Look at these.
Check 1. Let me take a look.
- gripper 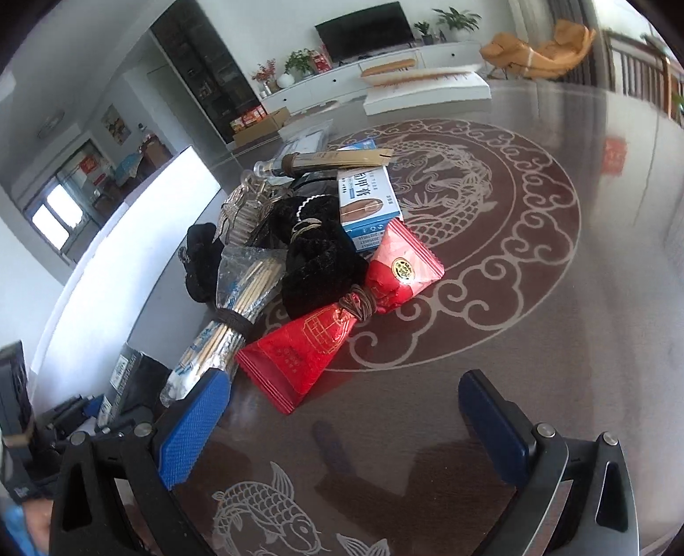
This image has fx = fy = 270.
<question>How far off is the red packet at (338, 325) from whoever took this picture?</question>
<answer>Somewhere near 14.3 cm.</answer>
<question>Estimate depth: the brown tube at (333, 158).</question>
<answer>About 23.6 cm.</answer>
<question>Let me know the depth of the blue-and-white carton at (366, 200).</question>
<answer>The blue-and-white carton at (366, 200) sits about 19.4 cm away.</answer>
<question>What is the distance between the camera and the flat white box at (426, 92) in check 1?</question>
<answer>33.3 cm or so.</answer>
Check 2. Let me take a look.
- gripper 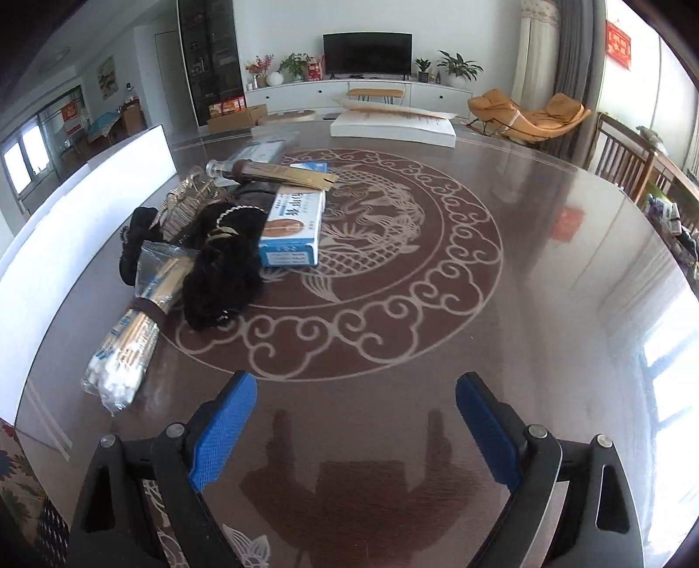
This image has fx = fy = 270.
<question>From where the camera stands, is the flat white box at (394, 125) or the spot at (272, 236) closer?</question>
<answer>Going with the spot at (272, 236).</answer>
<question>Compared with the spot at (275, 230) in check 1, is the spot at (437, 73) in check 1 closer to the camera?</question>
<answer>no</answer>
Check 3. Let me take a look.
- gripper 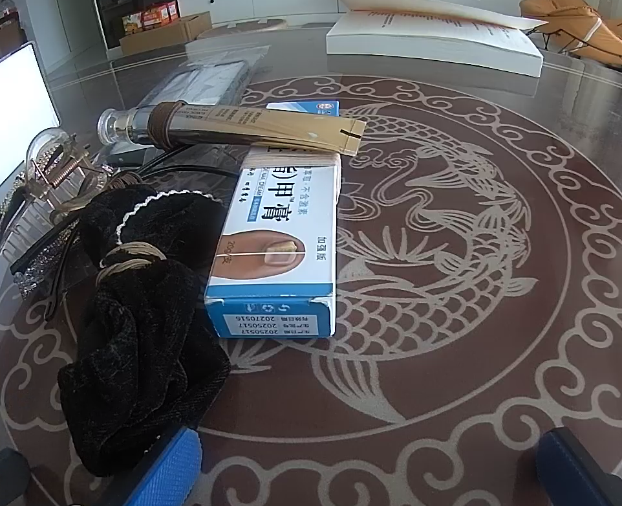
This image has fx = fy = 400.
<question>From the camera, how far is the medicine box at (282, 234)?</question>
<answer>It's about 13.7 cm away.</answer>
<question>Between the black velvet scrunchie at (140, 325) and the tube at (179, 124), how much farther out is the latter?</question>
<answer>It's 7.5 cm deeper.</answer>
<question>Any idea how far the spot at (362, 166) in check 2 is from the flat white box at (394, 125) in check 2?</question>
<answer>They're about 13.6 cm apart.</answer>
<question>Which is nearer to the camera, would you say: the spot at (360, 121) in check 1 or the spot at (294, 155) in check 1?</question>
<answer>It's the spot at (294, 155) in check 1.</answer>
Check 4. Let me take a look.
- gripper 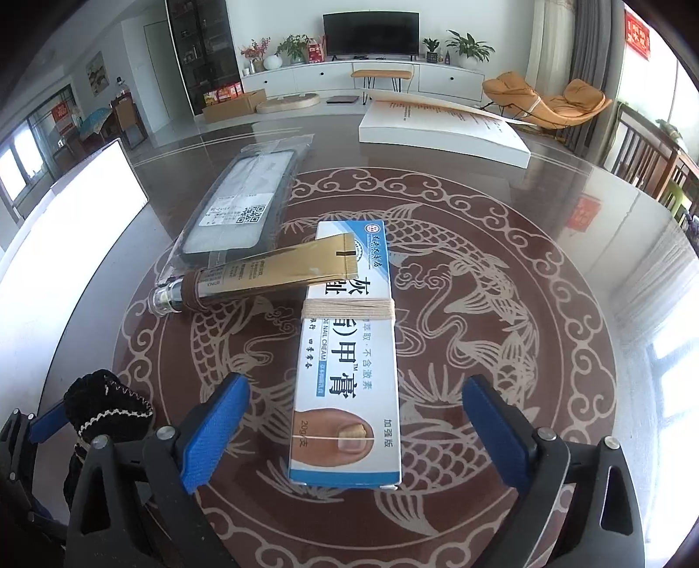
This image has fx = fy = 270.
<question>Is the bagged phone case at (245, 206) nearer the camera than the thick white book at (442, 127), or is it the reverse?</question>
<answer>the bagged phone case</answer>
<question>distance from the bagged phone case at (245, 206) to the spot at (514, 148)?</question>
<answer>Estimated: 29.5 cm.</answer>
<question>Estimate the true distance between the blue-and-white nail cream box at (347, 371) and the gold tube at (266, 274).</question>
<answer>They're about 6.5 cm apart.</answer>
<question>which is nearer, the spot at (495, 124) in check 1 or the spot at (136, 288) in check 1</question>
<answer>The spot at (495, 124) in check 1 is in front.</answer>
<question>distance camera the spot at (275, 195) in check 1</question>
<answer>The camera is 25.1 cm from the spot at (275, 195) in check 1.</answer>
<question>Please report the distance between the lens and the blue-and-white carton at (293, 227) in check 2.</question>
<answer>Close to 18.8 cm.</answer>
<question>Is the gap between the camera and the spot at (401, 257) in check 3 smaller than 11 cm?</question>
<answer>no</answer>
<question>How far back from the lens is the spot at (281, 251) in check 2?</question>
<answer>That's 18.2 cm.</answer>
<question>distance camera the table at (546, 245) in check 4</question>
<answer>17.6 cm, roughly.</answer>
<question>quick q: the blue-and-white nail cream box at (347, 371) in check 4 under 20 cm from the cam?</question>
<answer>yes</answer>
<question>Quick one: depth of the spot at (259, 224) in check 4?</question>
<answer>Around 18.5 cm.</answer>
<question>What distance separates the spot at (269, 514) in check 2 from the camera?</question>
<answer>Roughly 9.7 cm from the viewpoint.</answer>
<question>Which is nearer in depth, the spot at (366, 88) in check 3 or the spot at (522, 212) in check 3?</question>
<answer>the spot at (522, 212) in check 3</answer>
